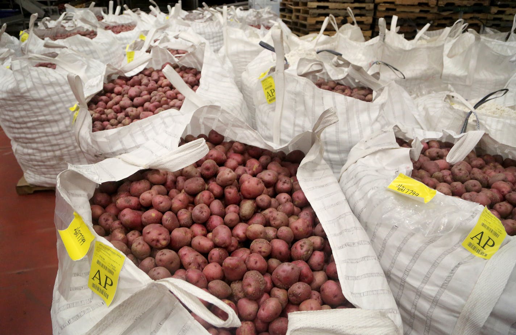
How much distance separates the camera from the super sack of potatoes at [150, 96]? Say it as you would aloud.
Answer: eight feet
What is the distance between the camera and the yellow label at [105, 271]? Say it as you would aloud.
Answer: four feet
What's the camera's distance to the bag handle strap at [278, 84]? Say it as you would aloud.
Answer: six feet
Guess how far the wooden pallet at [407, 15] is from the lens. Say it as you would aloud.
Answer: fifteen feet
